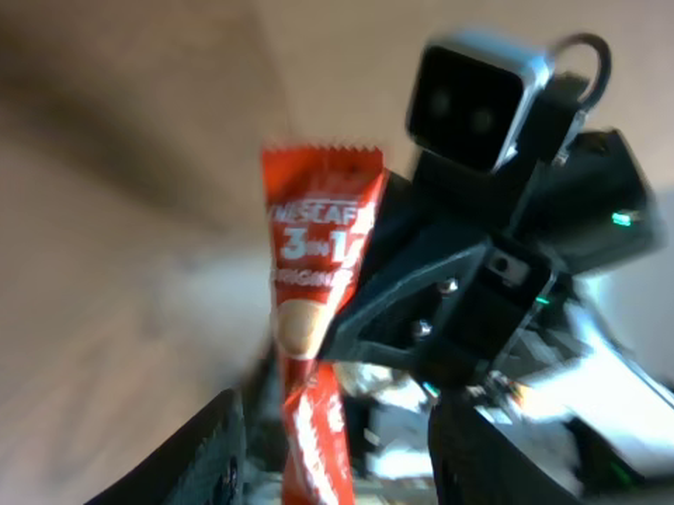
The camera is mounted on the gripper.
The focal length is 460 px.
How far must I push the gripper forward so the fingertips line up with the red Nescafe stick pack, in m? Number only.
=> 0.040
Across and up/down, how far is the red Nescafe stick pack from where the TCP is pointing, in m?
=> 0.001 left and 0.038 up
